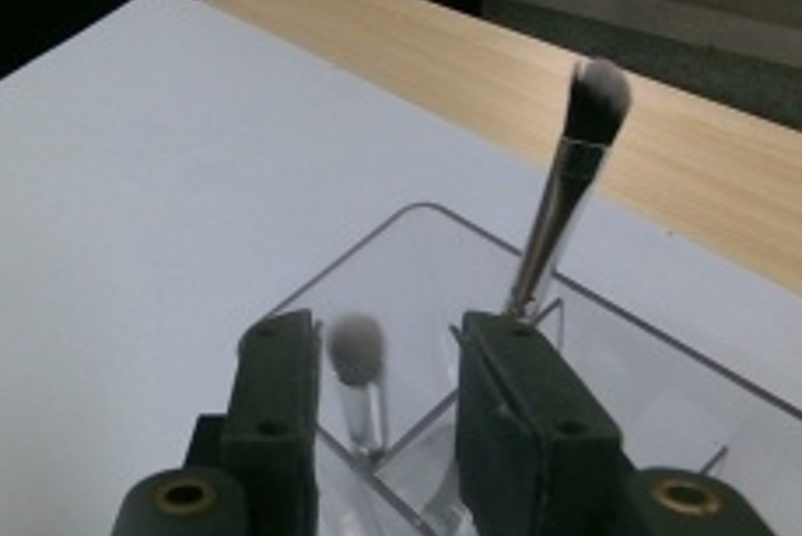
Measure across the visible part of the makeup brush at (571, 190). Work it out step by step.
Actual size ≈ 5.0 cm
Edge pixels: (537, 309), (609, 64)
Size in pixels = sqrt((609 - 537)^2 + (309 - 64)^2) = 255 px
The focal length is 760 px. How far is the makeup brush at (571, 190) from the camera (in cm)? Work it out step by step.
Depth = focal length * actual size / size in pixels = 760 * 5.0 / 255 = 14.9 cm
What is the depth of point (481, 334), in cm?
9.6
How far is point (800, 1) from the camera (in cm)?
143.3
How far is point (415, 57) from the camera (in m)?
0.436
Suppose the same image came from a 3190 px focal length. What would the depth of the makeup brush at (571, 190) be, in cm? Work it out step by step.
Depth = focal length * actual size / size in pixels = 3190 * 5.0 / 255 = 62.5 cm
